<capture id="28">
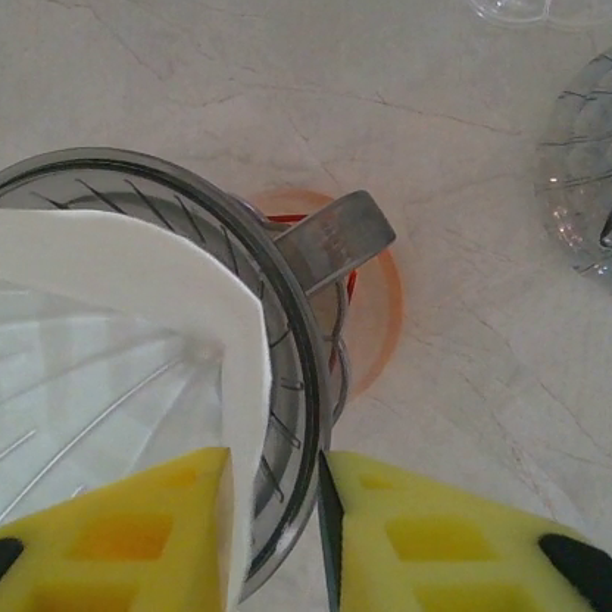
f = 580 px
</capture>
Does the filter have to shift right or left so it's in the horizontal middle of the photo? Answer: right
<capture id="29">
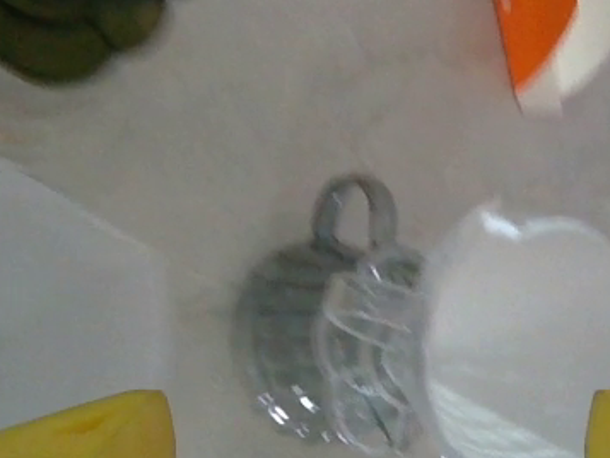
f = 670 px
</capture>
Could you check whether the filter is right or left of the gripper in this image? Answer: right
